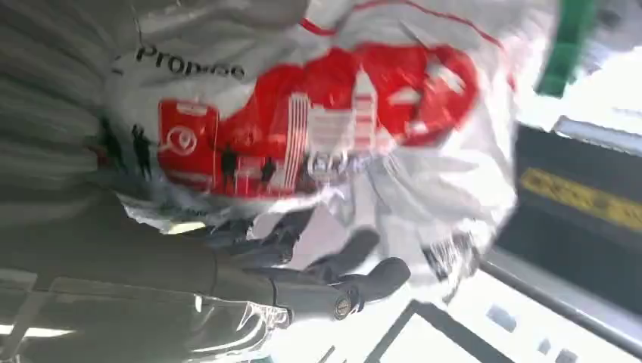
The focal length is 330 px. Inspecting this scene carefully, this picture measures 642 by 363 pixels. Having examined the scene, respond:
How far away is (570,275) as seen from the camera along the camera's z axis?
0.23 meters

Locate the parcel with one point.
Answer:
(318, 128)
